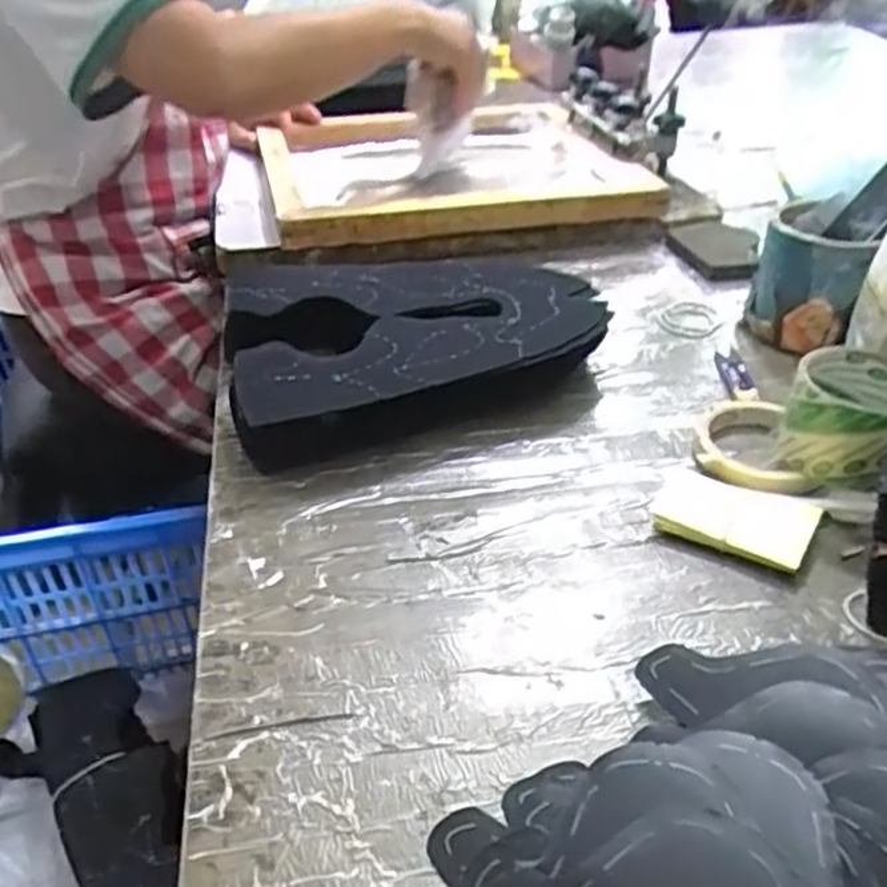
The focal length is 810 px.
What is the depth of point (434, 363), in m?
0.652
